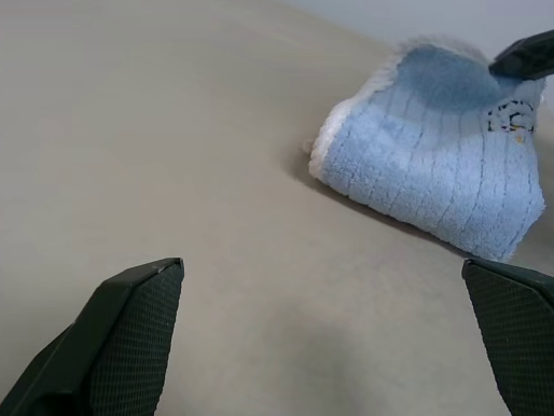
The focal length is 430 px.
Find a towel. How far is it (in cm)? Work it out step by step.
Pixel: (441, 160)
Endpoints: (352, 96), (538, 181)
Size in the image = √((538 - 352)² + (181 - 96)²) = 205 px
Real size ≈ 10.5 cm
Distance = focal length × real size / size in the image = 430 × 10.5 / 205 = 22.0 cm
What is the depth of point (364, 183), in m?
0.211
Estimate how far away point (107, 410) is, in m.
0.063
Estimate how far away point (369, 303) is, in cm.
16.9
